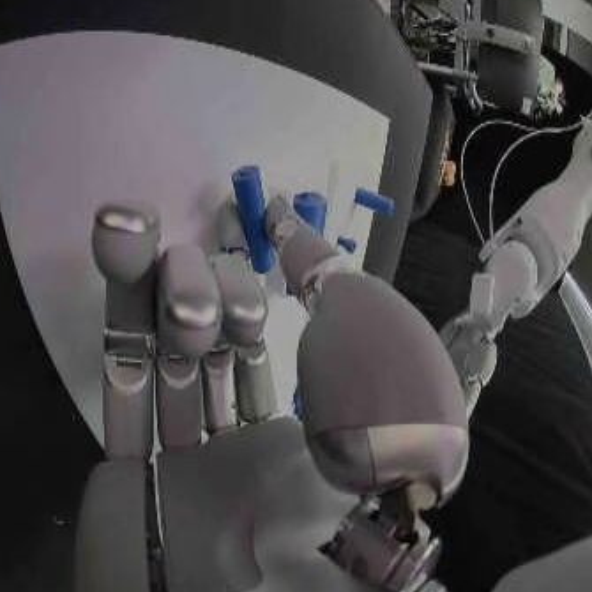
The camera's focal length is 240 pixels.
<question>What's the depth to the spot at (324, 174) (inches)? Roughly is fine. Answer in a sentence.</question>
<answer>The distance from the camera to the spot at (324, 174) is 8 in.</answer>
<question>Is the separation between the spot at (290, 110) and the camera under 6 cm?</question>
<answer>no</answer>
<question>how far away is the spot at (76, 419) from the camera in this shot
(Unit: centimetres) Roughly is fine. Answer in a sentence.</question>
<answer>From the lens, the spot at (76, 419) is about 9 cm away.</answer>
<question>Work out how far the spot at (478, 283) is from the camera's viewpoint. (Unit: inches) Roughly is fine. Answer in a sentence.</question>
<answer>Relative to the camera, the spot at (478, 283) sits at a depth of 11 in.</answer>
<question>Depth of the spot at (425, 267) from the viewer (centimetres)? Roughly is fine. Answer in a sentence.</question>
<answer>From the lens, the spot at (425, 267) is about 180 cm away.</answer>
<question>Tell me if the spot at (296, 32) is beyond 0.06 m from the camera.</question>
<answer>yes</answer>
